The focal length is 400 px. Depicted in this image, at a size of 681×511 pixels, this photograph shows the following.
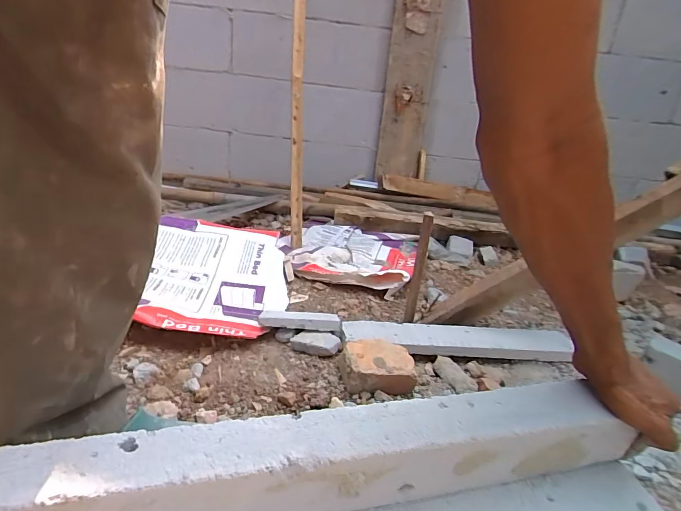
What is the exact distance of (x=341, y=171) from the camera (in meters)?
1.521

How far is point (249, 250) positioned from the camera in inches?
36.79

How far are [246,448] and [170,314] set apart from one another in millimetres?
435

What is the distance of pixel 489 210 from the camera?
1.301 meters

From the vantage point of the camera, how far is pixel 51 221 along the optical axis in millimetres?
300

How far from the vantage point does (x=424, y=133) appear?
1443 mm

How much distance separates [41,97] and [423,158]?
1313mm

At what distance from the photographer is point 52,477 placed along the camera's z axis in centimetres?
25.1

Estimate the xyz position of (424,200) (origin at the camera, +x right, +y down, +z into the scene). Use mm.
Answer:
(302, -200, 1434)

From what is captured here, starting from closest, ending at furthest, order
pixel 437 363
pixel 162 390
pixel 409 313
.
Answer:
pixel 162 390
pixel 437 363
pixel 409 313

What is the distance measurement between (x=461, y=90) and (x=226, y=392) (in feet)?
4.133

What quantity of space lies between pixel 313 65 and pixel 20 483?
1.459 metres

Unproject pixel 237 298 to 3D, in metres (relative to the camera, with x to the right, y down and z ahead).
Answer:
(-0.208, 0.087, 0.801)

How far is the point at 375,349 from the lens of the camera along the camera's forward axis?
0.604m

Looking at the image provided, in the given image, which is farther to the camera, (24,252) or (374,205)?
(374,205)

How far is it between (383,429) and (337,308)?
50.9 cm

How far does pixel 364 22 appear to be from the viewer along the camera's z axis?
136.2 cm

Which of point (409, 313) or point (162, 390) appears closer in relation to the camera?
point (162, 390)

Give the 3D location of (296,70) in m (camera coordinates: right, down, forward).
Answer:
(-0.122, -0.513, 1.099)

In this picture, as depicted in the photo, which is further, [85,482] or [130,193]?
[130,193]

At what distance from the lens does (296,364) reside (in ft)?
2.094

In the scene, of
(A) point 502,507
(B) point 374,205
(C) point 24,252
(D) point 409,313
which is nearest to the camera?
(C) point 24,252

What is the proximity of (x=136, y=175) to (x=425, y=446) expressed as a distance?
0.312 m
